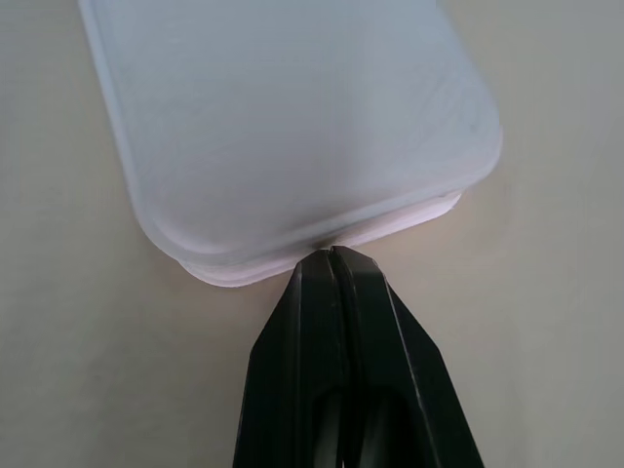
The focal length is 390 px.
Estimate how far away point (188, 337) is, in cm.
9.2
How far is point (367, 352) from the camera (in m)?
0.058
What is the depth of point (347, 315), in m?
0.065
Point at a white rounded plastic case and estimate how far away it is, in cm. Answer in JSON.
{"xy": [285, 127], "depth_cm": 8.9}
